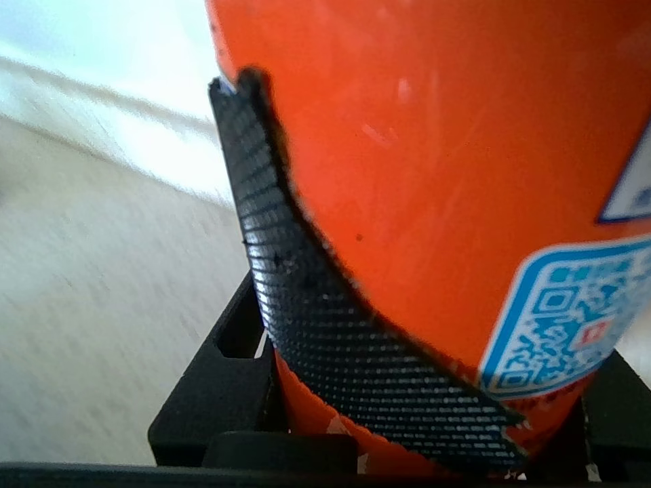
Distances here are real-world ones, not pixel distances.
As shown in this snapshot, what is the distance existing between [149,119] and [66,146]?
10.5 centimetres

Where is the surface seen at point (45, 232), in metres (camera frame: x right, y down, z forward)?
(-0.153, -0.006, 0.251)

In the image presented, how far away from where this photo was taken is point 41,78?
28.7 centimetres

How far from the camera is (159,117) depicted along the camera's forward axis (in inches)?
9.61

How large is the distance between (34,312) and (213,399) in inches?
6.81

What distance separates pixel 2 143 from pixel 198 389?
325 mm

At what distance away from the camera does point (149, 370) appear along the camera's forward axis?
184 millimetres

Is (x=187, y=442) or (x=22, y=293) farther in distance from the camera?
(x=22, y=293)

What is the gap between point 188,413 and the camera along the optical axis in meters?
0.079

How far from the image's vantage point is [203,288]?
21.4 cm

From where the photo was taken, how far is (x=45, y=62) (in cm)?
28.4

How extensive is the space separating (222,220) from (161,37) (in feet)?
0.307

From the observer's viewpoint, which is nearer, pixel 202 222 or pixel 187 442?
pixel 187 442

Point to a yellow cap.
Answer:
(436, 169)

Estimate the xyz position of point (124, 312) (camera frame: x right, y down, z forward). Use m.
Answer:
(-0.092, 0.032, 0.207)

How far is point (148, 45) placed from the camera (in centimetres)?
22.0

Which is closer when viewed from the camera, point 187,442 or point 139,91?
point 187,442

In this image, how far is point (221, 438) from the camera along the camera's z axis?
2.76 inches
